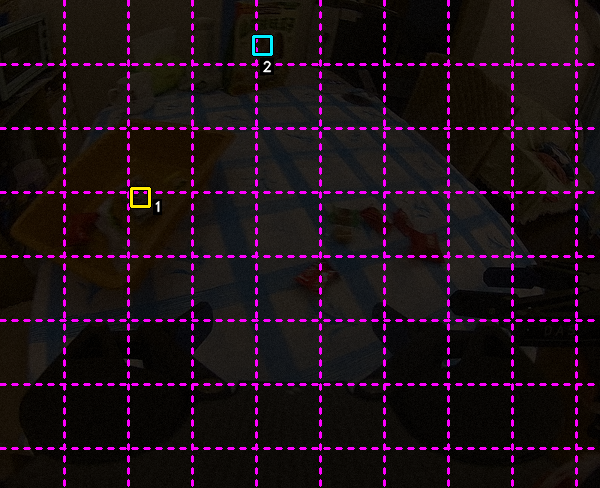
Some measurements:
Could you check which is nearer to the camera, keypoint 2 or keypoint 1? Keypoint 1 is closer to the camera.
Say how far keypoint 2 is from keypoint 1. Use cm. Around 48.1 centimetres, point to point.
